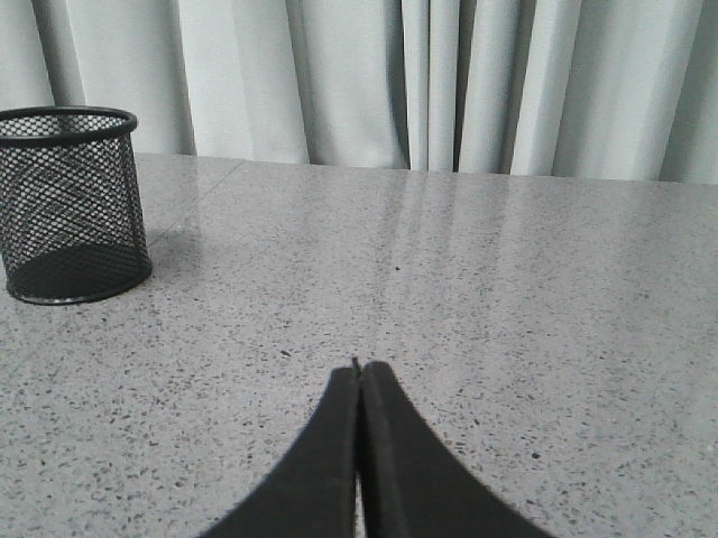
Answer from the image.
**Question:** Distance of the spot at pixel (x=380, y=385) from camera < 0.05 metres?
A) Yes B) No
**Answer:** B

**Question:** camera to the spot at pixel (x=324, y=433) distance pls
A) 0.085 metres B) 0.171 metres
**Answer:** A

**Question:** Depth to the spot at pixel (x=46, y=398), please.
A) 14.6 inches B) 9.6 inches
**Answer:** B

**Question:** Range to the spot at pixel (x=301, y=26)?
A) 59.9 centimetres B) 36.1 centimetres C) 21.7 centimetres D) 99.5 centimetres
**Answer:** A

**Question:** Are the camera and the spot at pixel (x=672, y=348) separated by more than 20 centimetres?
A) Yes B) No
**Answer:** A

